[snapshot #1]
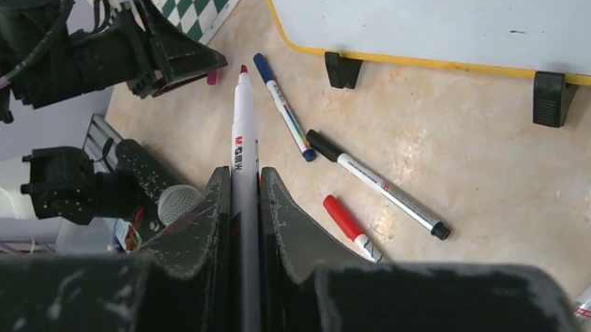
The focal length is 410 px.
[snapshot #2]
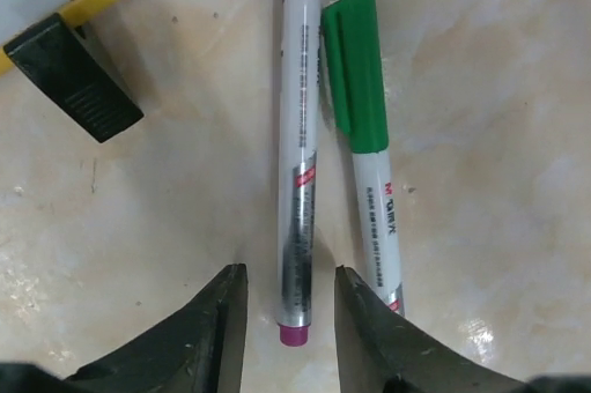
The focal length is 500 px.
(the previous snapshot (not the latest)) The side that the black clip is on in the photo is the right.
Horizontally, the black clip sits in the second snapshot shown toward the left.
